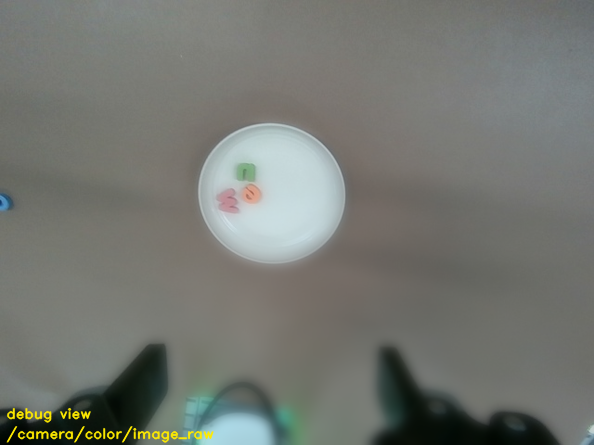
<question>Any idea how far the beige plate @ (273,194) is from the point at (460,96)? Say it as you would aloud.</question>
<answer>Two hundred seventy-seven millimetres.</answer>
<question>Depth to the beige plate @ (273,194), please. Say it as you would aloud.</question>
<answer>Five hundred five millimetres.</answer>
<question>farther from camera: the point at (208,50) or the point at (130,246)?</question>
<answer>The point at (130,246).</answer>
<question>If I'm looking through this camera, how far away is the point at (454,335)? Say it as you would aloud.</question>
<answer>Five hundred ninety-eight millimetres.</answer>
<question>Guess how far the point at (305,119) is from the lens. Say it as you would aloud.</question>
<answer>Four hundred seventy millimetres.</answer>
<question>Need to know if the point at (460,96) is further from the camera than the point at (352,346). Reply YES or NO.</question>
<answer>NO.</answer>
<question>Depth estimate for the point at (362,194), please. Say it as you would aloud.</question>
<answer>Five hundred eight millimetres.</answer>
